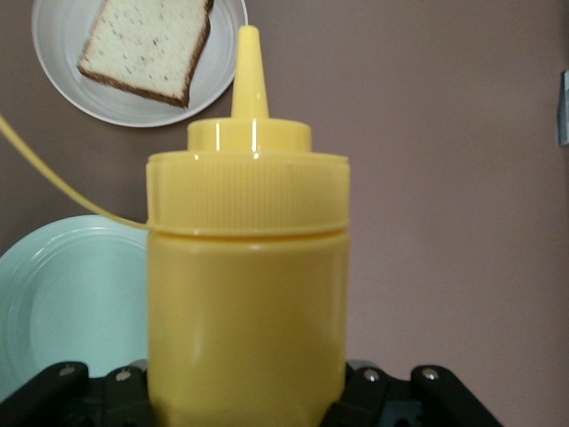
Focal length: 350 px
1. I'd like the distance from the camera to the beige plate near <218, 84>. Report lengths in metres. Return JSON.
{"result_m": 0.327}
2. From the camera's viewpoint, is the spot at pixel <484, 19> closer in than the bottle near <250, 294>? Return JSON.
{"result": false}
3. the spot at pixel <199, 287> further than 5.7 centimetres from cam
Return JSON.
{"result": true}
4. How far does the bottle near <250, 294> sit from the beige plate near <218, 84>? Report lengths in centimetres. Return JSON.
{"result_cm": 29.2}
